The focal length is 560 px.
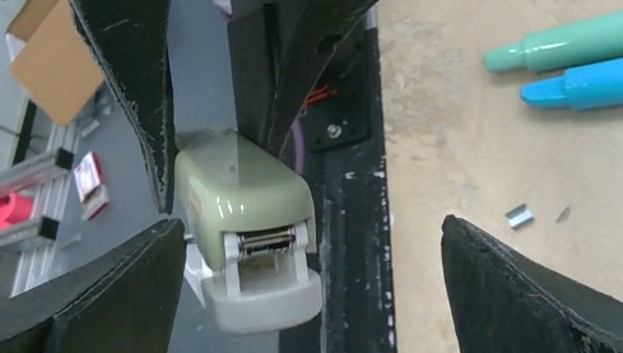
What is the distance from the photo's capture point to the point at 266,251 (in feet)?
0.45

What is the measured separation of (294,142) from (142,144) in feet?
1.33

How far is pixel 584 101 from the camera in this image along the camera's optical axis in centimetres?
40.1

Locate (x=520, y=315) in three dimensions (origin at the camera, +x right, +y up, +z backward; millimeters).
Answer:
(37, -24, -97)

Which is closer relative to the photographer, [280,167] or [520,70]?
[280,167]

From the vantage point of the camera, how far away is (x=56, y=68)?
30.83 inches

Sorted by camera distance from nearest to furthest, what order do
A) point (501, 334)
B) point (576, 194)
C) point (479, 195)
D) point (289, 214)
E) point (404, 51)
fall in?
1. point (501, 334)
2. point (289, 214)
3. point (576, 194)
4. point (479, 195)
5. point (404, 51)

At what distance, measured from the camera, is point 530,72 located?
459 mm

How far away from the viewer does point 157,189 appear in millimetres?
194

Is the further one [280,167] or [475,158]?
[475,158]

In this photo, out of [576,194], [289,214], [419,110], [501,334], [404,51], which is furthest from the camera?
[404,51]

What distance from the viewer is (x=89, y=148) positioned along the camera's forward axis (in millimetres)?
807

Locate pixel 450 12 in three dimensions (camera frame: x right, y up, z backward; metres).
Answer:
(0.134, 0.159, -0.530)

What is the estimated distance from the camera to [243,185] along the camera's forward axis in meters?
0.14

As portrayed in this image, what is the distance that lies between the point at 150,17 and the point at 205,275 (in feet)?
0.22

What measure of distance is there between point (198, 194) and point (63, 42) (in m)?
0.74

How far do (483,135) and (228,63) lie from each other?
0.35m

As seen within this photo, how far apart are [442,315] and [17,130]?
2715 mm

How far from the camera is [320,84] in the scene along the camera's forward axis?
580 millimetres

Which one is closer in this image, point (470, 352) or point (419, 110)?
point (470, 352)

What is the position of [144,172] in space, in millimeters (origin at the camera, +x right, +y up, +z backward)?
(-212, 5, -705)

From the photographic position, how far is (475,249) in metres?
0.12
